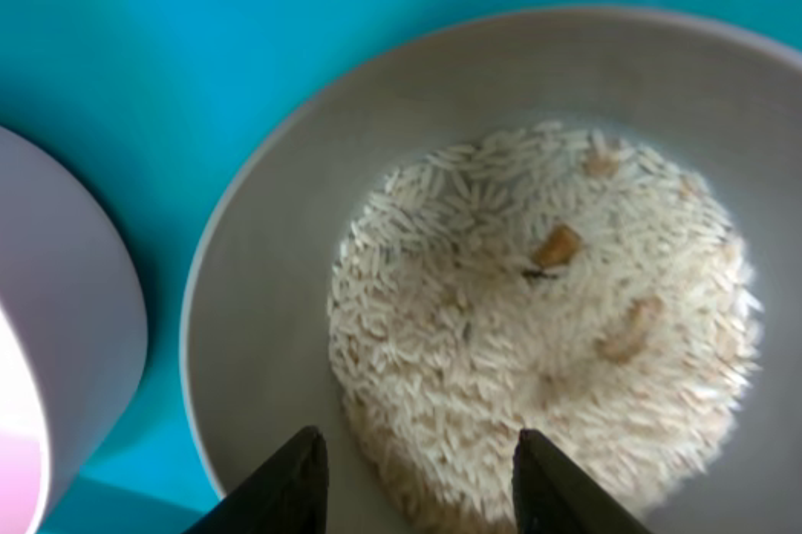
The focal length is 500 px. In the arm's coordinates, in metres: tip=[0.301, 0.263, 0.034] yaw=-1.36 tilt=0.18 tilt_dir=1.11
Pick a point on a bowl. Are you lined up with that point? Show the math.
Bowl: pixel (40, 323)
Going straight down, the gripper lands at: (432, 388)
Offset right in the picture ≈ -0.071 m
Offset up in the picture ≈ 0.024 m
Picture right, in the arm's axes = (cos(yaw), sin(yaw)) = (cos(-1.36), sin(-1.36)) = (0.209, -0.978)
Picture up, in the arm's axes = (-sin(yaw), cos(yaw)) = (0.978, 0.209)
Move = offset right * picture right + offset up * picture up = -0.071 * (0.209, -0.978) + 0.024 * (0.978, 0.209) = (0.009, 0.074) m
Target = tip + move = (0.301, 0.263) + (0.009, 0.074) = (0.310, 0.337) m
Length of the move = sqrt(0.009^2 + 0.074^2) = 0.075 m
Lined up (within 0.02 m)? 0.075 >= 0.02, so no
